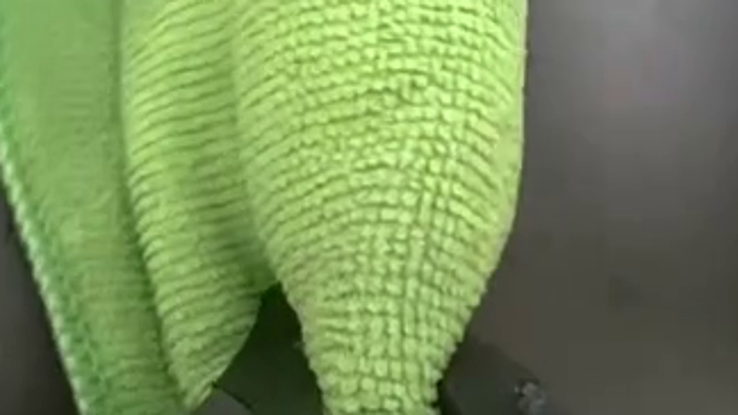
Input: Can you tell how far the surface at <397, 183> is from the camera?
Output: 0.084 metres
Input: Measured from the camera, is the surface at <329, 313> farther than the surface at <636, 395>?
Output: no
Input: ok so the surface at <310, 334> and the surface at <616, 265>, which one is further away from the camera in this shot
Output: the surface at <616, 265>
